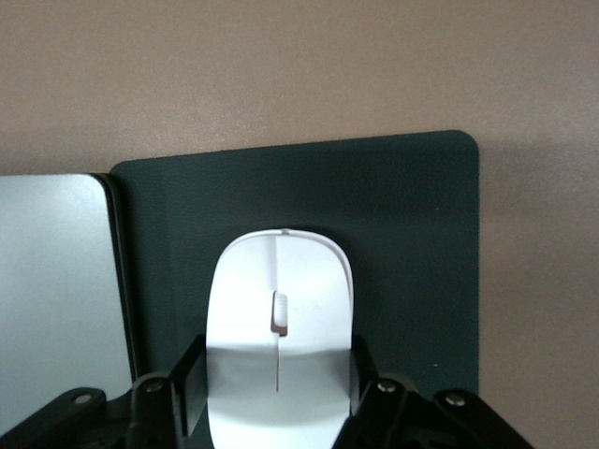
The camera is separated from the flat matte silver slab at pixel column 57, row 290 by 16 centimeters.
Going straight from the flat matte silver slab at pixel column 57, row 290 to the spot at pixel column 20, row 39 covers 11 centimeters.
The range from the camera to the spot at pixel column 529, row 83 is 15 centimeters.
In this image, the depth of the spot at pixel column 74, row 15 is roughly 15 centimeters.
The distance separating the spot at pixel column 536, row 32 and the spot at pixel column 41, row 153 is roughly 22 centimeters.
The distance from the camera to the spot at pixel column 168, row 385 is 11 centimeters.
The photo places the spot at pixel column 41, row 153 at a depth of 16 centimeters.
